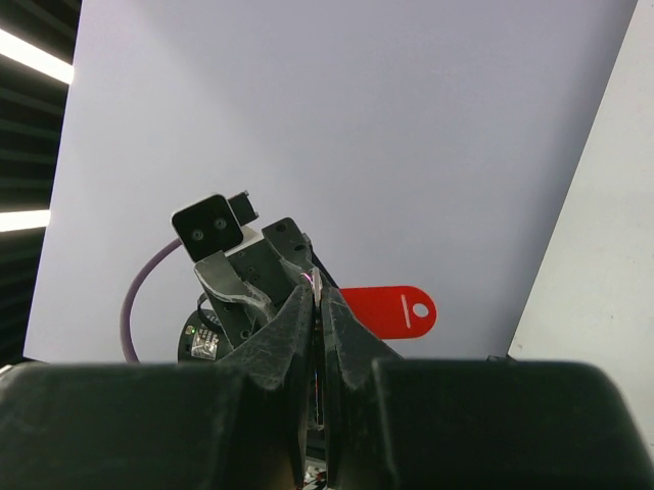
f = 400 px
| depth at the spot at (x=281, y=188) | 758 millimeters |
| distance from camera to the spot at (x=258, y=336) | 95 millimeters |
| depth reading for the spot at (x=366, y=99) | 734 millimeters |
| camera proximity the spot at (x=531, y=469) vs the spot at (x=67, y=360) | the spot at (x=531, y=469) |
| the spot at (x=633, y=258) depth value | 541 millimeters |
| the spot at (x=593, y=45) depth (from camera) | 723 millimeters |
